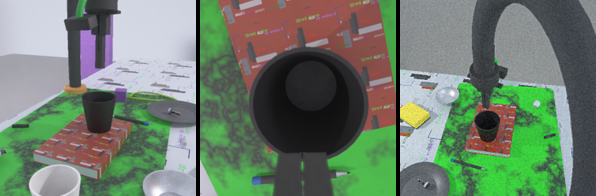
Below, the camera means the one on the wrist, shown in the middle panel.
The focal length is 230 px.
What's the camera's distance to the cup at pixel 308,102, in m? Approximately 0.24 m.
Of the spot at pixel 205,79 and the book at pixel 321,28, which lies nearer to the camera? I'd say the book at pixel 321,28.
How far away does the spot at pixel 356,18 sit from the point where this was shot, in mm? The spot at pixel 356,18 sits about 221 mm away.
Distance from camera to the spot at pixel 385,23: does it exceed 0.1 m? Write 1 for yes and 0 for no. 1
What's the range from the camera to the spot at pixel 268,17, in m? That's 0.23 m.
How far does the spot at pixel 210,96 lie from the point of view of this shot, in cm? It's roughly 27 cm from the lens.
